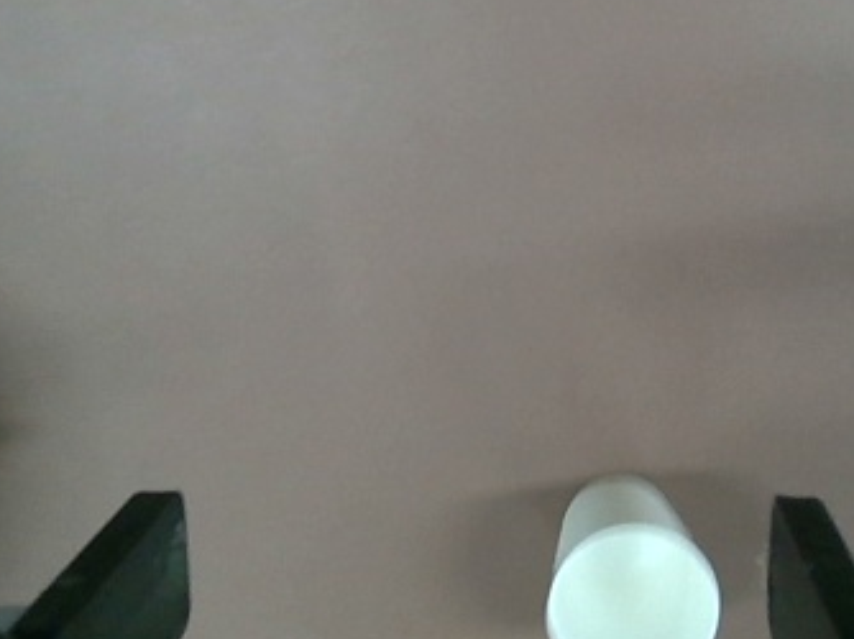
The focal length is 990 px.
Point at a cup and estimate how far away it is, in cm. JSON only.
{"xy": [635, 596], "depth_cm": 43.3}
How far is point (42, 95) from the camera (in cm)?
49.7
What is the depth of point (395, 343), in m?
0.512
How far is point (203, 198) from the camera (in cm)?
50.3
